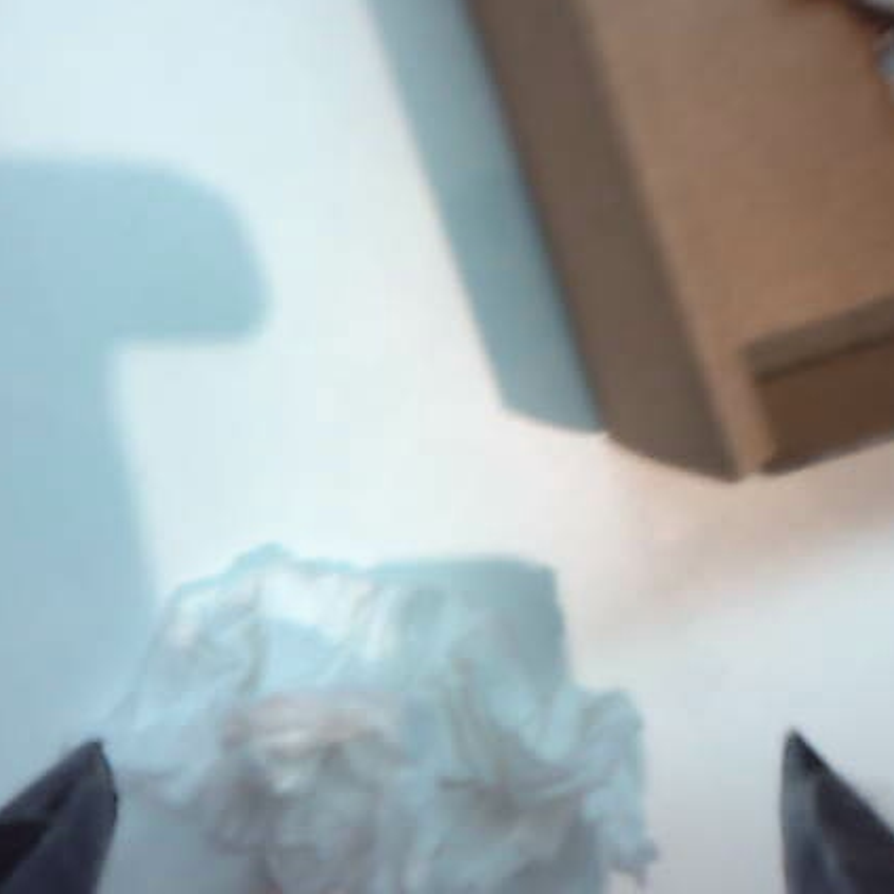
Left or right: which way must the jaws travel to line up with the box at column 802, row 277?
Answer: For the box at column 802, row 277, it's right.
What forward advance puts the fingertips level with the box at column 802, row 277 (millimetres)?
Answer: About 92 millimetres along the axis.
